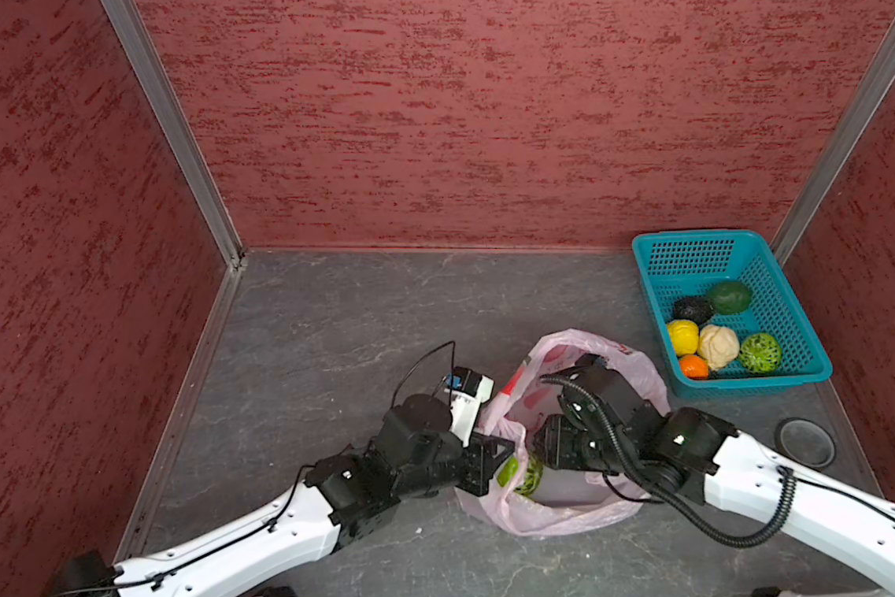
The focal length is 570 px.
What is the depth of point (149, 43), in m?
0.916
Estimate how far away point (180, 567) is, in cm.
45.7
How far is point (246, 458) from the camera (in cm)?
93.6
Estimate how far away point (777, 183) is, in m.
1.144
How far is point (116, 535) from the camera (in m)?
0.890
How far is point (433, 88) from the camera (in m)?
0.974
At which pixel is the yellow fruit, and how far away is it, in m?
(686, 335), 1.028 m
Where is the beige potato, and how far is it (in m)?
(719, 345), 1.017 m
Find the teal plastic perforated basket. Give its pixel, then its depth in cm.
(726, 312), 111.4 cm
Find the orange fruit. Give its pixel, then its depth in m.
(692, 365), 0.992 m
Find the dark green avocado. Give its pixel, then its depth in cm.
(730, 296), 109.5 cm
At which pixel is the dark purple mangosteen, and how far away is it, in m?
(690, 308), 1.083 m
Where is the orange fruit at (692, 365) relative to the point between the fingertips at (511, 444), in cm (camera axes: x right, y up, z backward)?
32.7, 8.5, -22.0
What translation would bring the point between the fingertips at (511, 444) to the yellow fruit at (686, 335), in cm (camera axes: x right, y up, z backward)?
32.9, 13.4, -25.6
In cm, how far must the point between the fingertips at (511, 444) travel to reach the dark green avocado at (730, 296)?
58.1
